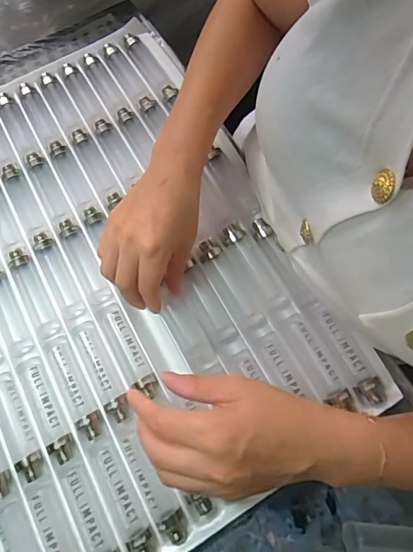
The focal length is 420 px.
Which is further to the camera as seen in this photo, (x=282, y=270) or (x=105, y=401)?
(x=282, y=270)

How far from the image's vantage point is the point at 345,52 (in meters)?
0.231

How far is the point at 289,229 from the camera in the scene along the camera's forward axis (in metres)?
0.358

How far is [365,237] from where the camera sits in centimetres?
27.0

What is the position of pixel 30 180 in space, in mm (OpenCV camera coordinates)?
(-180, -99, 403)

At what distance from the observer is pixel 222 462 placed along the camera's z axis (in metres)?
0.298

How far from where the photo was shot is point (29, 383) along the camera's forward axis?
14.56 inches

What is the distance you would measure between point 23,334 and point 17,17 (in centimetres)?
40.0

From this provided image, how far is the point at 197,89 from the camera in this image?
0.349 meters

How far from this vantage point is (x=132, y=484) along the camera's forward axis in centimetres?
36.5

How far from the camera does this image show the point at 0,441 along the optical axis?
0.365 meters

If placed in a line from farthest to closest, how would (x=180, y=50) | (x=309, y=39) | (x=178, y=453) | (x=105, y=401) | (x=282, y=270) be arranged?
(x=180, y=50) → (x=282, y=270) → (x=105, y=401) → (x=178, y=453) → (x=309, y=39)

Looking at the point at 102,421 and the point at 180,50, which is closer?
the point at 102,421

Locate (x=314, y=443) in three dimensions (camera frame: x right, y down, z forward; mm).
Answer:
(65, 99, 310)

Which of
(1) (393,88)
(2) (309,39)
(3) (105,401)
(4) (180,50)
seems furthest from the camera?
(4) (180,50)

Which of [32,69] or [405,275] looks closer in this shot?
[405,275]

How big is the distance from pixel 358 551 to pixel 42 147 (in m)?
0.431

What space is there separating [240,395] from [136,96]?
0.310 metres

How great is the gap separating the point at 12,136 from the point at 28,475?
30.9cm

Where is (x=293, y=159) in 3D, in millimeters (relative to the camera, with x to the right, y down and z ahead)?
(59, -83, 291)

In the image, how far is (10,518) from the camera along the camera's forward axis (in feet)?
1.173

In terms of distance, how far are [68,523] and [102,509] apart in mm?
29
